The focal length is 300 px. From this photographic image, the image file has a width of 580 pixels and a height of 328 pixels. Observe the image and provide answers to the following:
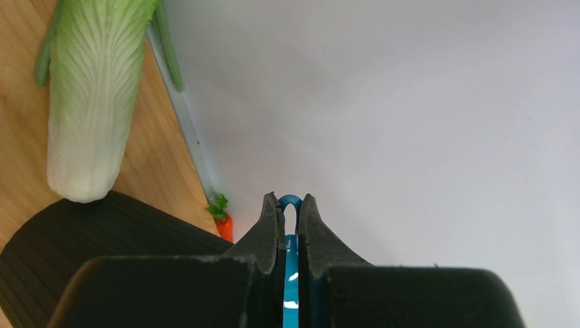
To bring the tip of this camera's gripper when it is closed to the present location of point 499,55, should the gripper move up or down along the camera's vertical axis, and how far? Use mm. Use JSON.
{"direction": "up", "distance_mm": 103}

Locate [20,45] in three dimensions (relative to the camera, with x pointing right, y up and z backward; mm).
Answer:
(-265, 117, -283)

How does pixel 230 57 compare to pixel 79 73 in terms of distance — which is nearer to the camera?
pixel 79 73

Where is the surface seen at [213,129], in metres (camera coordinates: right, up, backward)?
(-0.138, 0.063, -0.497)

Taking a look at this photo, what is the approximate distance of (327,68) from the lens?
1.017 ft

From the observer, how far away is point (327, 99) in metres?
0.333

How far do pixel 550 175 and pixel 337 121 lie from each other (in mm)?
206

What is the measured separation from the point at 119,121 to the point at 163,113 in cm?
13.2

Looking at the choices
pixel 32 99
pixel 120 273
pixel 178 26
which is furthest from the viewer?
pixel 178 26

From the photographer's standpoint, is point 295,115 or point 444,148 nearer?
point 444,148

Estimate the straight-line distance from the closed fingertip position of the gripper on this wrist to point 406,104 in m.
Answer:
0.193

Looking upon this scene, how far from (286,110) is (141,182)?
254 millimetres

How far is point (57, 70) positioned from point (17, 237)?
19.4 cm

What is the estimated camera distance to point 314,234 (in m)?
0.094

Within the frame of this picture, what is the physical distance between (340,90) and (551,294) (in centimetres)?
33.9

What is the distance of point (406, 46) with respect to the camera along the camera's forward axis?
0.256m

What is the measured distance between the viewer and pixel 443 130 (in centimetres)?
28.5

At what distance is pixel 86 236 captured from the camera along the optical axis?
306 mm

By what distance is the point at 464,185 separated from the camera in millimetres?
310

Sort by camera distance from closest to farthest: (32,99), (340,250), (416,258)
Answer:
(340,250) → (32,99) → (416,258)

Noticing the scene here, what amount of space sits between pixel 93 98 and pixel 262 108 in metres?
0.191

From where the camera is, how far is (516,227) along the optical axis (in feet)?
1.011

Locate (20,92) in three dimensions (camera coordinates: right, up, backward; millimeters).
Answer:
(-276, 75, -294)

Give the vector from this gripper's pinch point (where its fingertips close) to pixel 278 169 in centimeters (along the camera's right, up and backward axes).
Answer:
(-2.5, 1.4, -31.7)

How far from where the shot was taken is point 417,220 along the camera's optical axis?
0.376 meters

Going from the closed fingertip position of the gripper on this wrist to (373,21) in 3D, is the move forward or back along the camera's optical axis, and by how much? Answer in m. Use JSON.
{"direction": "forward", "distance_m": 0.107}

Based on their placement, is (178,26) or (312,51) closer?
(312,51)
